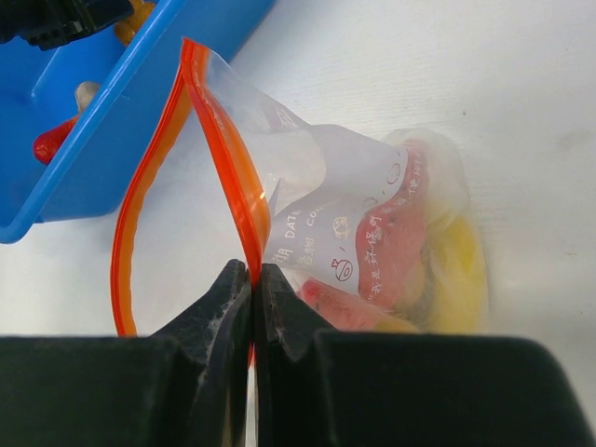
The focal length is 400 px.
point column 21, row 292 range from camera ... 52 cm.
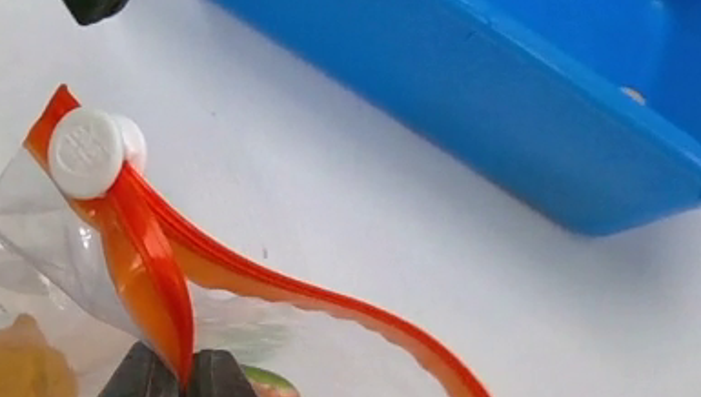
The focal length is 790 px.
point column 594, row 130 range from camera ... 45 cm.
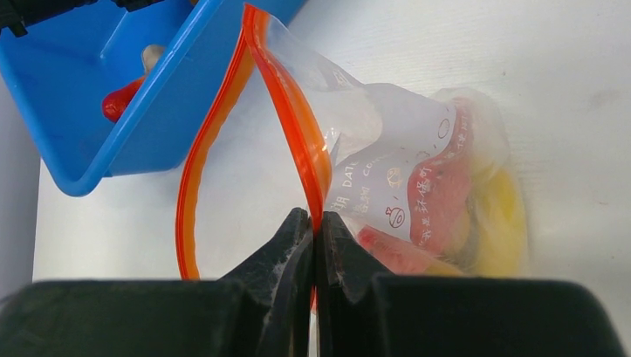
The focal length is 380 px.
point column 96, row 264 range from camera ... 55 cm.
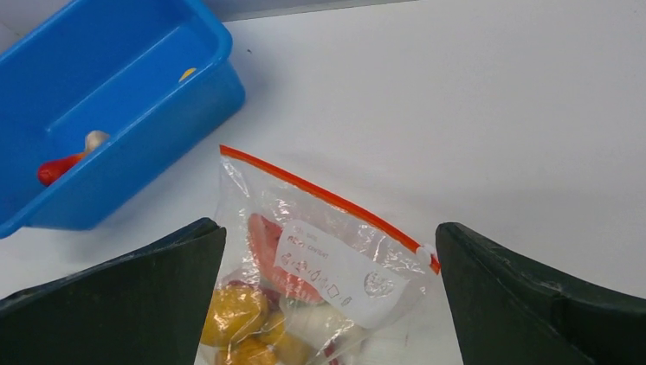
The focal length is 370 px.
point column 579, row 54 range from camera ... 47 cm.
